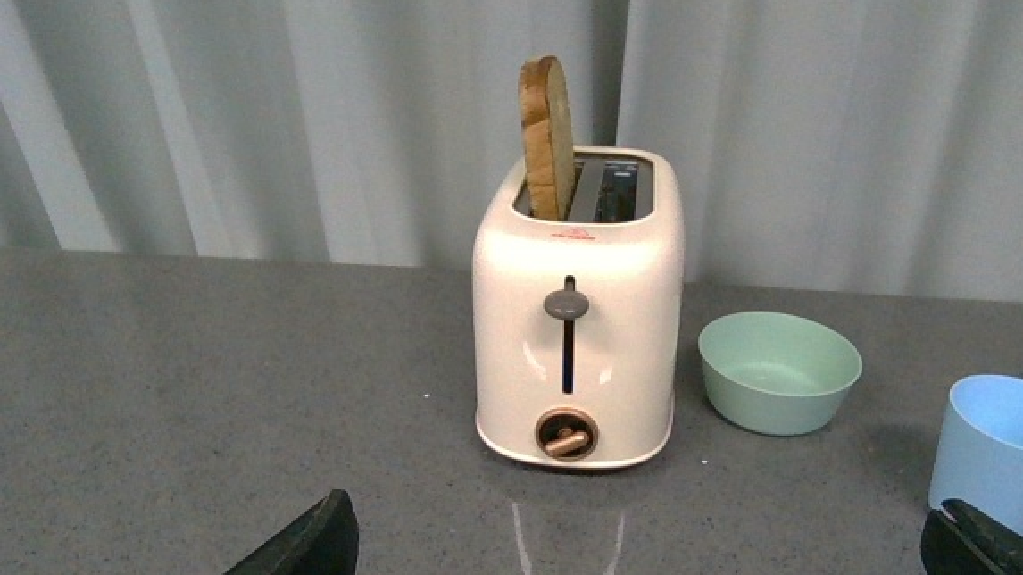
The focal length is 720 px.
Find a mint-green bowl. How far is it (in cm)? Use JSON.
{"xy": [779, 370], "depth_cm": 58.2}
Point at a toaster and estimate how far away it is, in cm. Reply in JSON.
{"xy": [577, 297], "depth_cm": 38.3}
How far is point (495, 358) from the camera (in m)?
0.430
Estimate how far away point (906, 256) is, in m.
0.711
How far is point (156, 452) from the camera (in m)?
0.489
